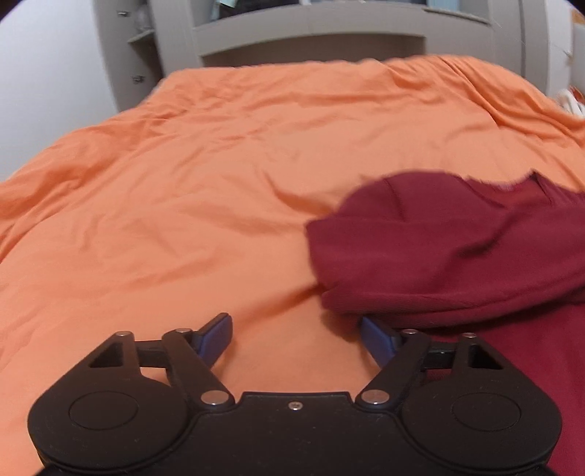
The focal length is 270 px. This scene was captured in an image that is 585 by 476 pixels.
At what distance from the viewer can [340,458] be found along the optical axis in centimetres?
4.1

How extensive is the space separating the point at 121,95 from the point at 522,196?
2.04 metres

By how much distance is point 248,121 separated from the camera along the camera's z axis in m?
0.61

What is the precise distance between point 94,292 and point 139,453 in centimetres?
25.7

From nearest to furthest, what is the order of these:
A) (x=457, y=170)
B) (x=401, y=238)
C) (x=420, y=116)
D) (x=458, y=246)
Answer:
(x=458, y=246) → (x=401, y=238) → (x=457, y=170) → (x=420, y=116)

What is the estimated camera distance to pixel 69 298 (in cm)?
20.6

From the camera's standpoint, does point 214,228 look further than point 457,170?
No

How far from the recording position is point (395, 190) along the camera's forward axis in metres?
0.27

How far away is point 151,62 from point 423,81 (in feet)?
6.46

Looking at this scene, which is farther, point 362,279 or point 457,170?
point 457,170

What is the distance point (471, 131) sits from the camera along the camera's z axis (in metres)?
0.45

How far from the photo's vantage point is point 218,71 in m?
0.89

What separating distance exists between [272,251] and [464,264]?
0.17m

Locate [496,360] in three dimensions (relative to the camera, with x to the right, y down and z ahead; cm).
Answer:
(6.8, 3.7, 7.0)

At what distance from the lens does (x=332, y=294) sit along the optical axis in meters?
0.17

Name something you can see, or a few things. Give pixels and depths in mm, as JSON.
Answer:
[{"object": "bedcover", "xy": [182, 219], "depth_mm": 307}, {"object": "shirt", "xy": [456, 256], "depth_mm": 191}, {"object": "grey cabinets", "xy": [311, 33], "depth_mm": 1175}]

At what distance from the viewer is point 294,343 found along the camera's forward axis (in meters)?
0.17

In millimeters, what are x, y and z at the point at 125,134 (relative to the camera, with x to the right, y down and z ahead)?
(-456, -315, 572)
